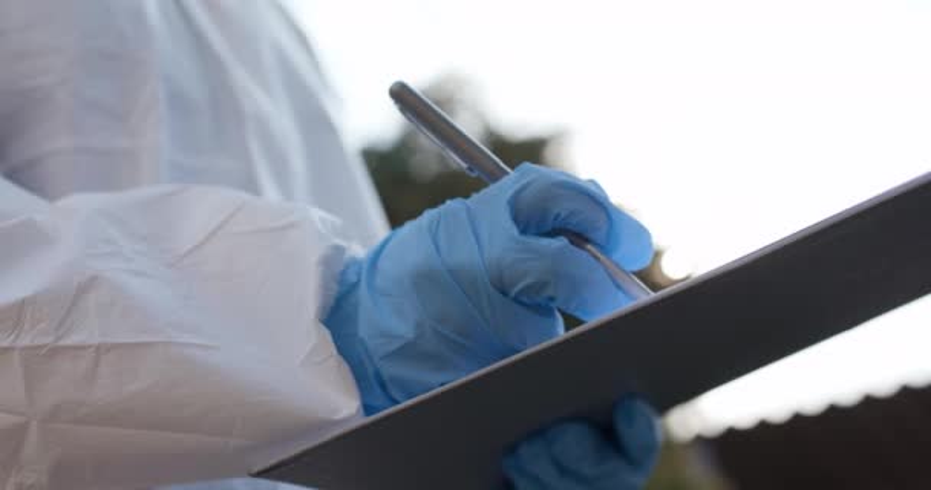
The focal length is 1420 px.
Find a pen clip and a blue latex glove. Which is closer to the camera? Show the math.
Pen clip: pixel (438, 143), depth ≈ 59.0 cm
Blue latex glove: pixel (480, 284), depth ≈ 53.0 cm
Comparison: 53.0 < 59.0
Answer: blue latex glove
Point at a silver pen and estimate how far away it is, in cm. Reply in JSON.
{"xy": [490, 170], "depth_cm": 57.7}
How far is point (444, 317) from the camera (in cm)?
53.4
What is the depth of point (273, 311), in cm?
53.1
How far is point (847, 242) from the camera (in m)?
0.422
